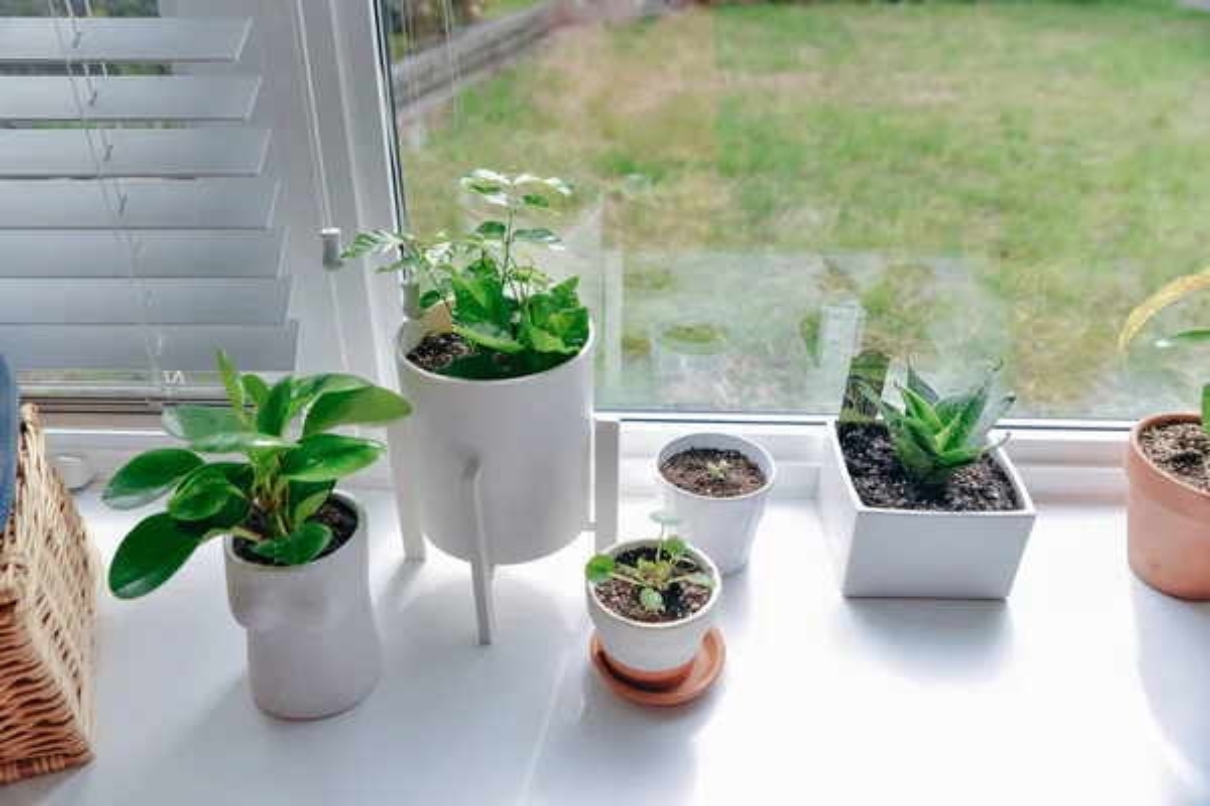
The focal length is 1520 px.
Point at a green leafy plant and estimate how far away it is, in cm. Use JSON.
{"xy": [251, 482], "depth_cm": 93.3}
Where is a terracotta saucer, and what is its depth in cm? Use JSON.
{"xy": [678, 692], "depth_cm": 101.2}
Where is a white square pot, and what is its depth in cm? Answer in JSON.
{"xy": [918, 541], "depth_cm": 107.7}
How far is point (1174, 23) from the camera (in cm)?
109.9
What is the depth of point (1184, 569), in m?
1.093
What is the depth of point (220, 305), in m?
1.102
